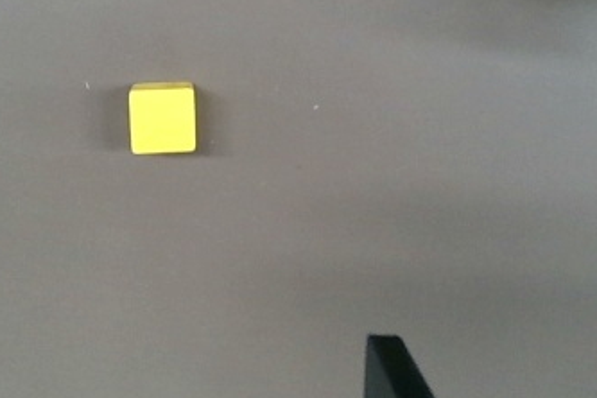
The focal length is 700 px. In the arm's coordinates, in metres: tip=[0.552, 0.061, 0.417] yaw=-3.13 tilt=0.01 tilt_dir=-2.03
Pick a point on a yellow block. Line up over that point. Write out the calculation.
Yellow block: pixel (160, 121)
Going straight down, the gripper lands at: (192, 128)
Offset right in the image ≈ -0.025 m
Offset up in the image ≈ 0.005 m
Image right, in the arm's axes = (cos(yaw), sin(yaw)) = (cos(-3.13), sin(-3.13)) = (-1.000, -0.012)
Image up, in the arm's axes = (-sin(yaw), cos(yaw)) = (0.012, -1.000)
Move = offset right * image right + offset up * image up = -0.025 * (-1.000, -0.012) + 0.005 * (0.012, -1.000) = (0.025, -0.005) m
New position = tip + move = (0.552, 0.061) + (0.025, -0.005) = (0.577, 0.056) m
Length of the move = sqrt(0.025^2 + (-0.005)^2) = 0.025 m
Already lined up (within 0.02 m)? 0.025 >= 0.02, so no
